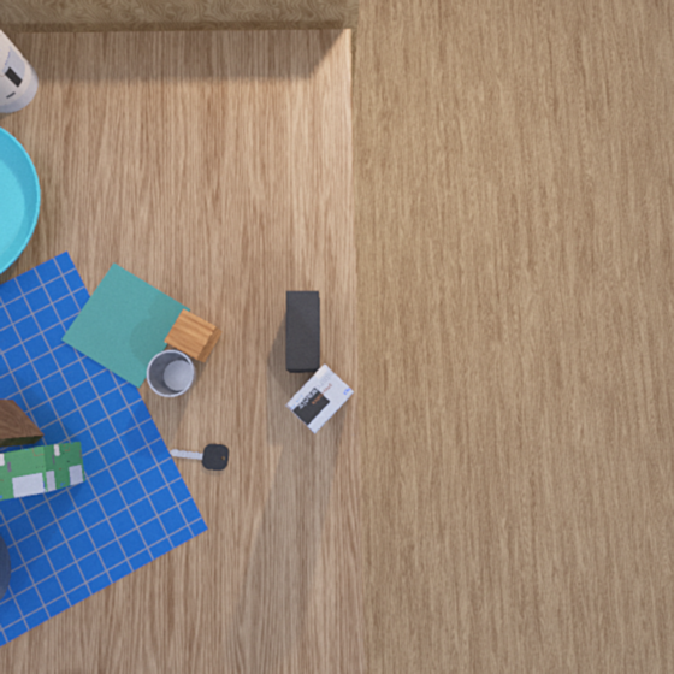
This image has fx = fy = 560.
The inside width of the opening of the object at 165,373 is 1.7 inches.
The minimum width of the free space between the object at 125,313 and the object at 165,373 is 0.5 inches.
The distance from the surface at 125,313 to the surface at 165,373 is 3.1 inches.
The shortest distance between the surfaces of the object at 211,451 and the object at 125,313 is 2.9 inches.
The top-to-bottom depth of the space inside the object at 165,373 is 1.2 inches.
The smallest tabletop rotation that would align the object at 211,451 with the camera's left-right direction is 7°.
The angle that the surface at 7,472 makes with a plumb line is 90°.
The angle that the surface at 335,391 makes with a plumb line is 90°.
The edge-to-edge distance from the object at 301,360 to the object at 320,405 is 0.2 inches.
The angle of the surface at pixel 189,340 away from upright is 90°.
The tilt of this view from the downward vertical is 8°.
